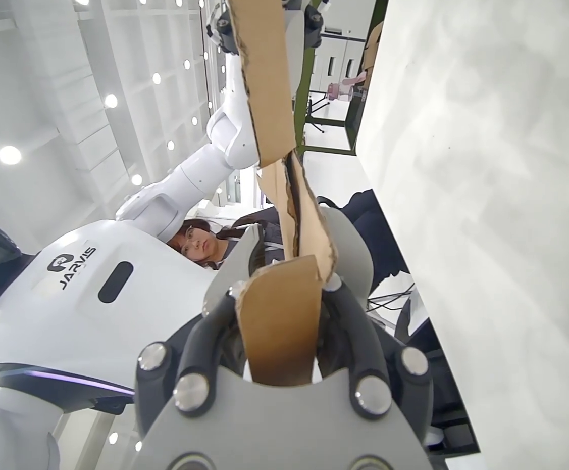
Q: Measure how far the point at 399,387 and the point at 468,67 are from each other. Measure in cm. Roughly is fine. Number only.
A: 35
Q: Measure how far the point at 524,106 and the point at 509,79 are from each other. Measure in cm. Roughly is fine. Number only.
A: 4
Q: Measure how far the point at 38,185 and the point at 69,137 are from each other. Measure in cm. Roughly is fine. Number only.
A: 93
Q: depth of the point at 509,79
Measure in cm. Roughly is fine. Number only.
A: 19
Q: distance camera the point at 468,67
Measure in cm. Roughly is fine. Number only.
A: 24
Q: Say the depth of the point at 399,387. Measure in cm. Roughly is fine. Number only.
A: 6
